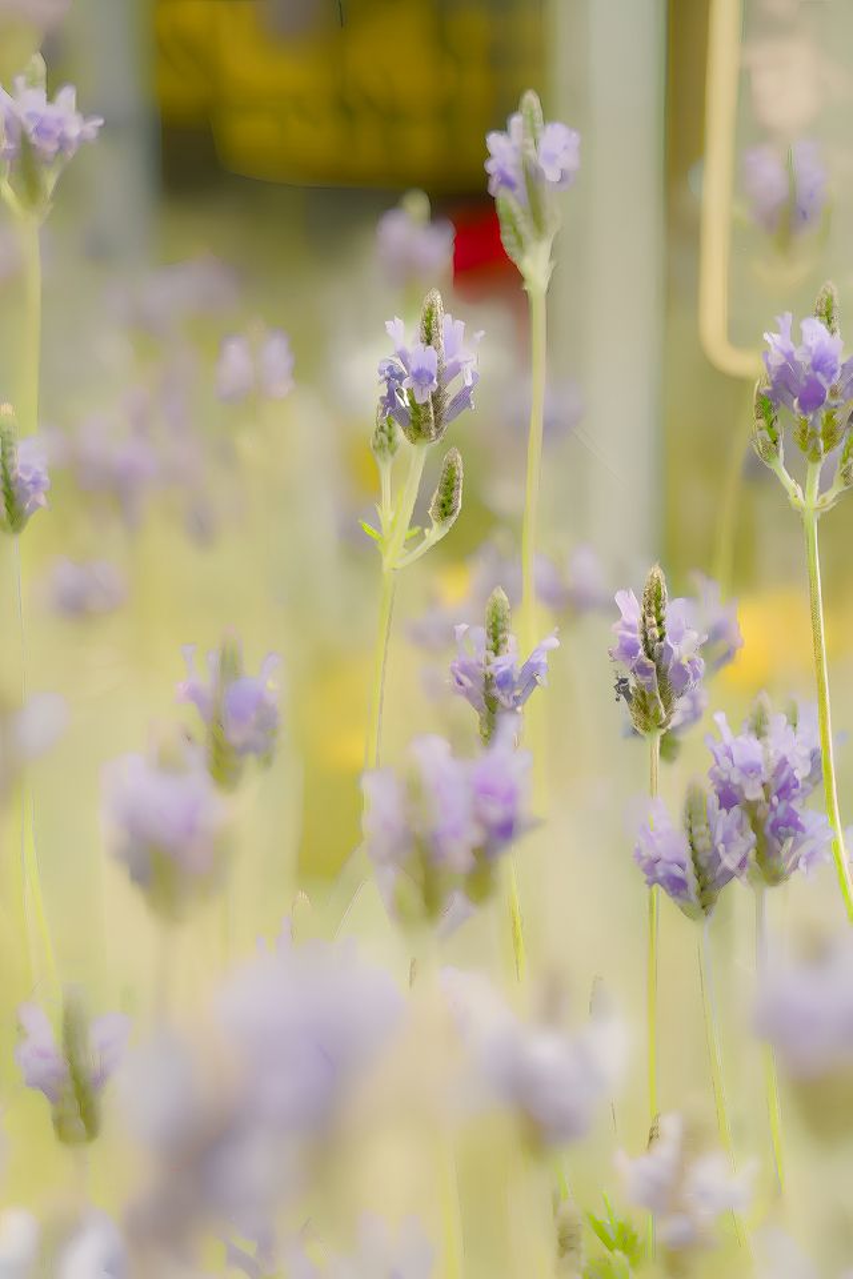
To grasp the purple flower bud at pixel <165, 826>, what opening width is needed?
I'd say 1.0 inches.

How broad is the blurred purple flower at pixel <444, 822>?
roughly 1.5 inches

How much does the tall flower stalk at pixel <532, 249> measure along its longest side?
9.3 inches, roughly.

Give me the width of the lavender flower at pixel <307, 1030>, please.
Best guess: 1.3 inches.

